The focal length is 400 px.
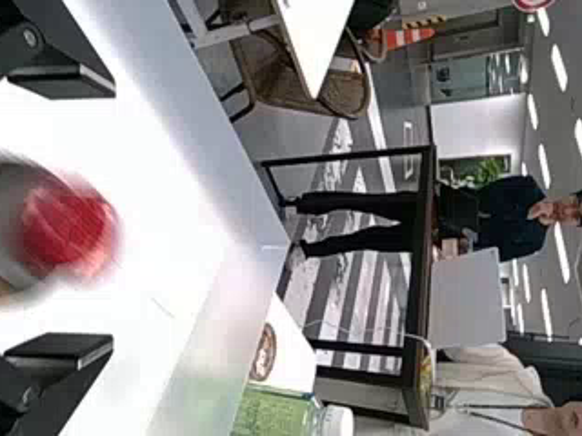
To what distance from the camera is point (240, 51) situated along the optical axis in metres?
1.41

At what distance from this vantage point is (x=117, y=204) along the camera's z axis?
0.35 meters

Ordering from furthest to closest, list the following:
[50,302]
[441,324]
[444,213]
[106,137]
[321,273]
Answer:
[321,273] > [444,213] > [441,324] > [106,137] > [50,302]

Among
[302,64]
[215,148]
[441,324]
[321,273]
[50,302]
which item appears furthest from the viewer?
[321,273]

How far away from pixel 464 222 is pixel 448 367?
24.16 inches

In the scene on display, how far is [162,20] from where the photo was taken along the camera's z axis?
298 millimetres

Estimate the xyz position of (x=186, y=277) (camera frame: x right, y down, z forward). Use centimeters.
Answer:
(-11.5, 6.5, 43.3)

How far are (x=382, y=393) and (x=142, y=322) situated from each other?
1275 mm

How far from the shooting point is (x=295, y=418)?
355mm

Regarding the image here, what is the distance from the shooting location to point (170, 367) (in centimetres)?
40.6

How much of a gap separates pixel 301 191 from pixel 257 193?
8.141 ft

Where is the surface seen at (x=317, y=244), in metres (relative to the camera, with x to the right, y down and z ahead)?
(0.180, 0.180, 2.696)

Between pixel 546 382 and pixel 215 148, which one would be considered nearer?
pixel 215 148

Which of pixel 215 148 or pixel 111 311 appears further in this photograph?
pixel 215 148

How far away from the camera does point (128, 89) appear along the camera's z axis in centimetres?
35.7

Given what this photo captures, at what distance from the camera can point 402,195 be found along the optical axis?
2176 millimetres

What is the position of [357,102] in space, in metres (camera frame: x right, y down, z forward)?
(0.253, -0.441, 1.497)

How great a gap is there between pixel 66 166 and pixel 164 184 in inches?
4.16

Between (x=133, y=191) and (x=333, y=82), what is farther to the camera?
(x=333, y=82)

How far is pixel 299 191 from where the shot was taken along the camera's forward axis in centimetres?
288.3

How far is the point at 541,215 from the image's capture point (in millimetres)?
1942

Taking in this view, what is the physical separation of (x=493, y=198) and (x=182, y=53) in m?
2.07

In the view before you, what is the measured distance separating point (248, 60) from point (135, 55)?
1.19 metres
